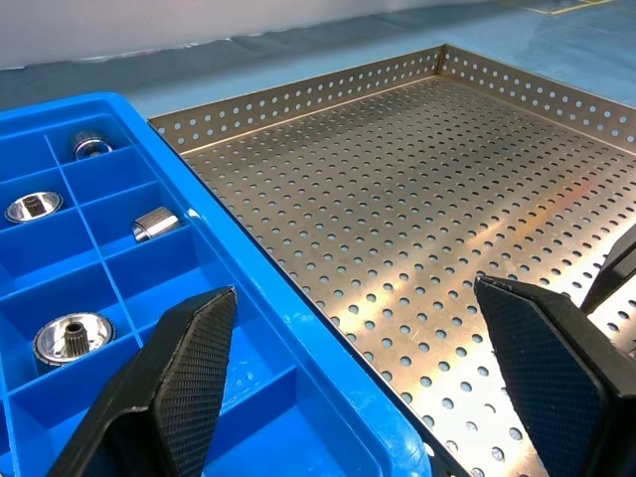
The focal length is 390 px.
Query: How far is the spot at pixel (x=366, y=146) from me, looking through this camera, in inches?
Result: Roughly 16.4 in from the viewpoint.
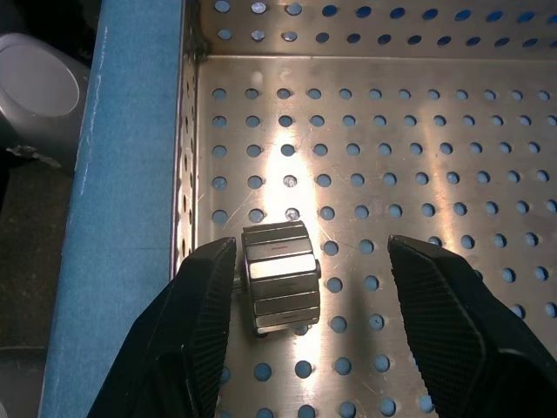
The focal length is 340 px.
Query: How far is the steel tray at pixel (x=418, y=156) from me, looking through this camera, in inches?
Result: Roughly 6.4 in from the viewpoint.
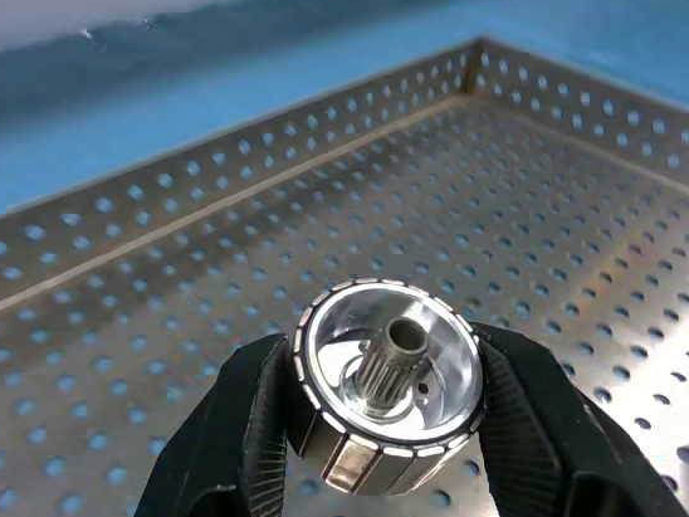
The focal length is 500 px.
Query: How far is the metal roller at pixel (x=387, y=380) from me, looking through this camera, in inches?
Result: Roughly 3.4 in from the viewpoint.
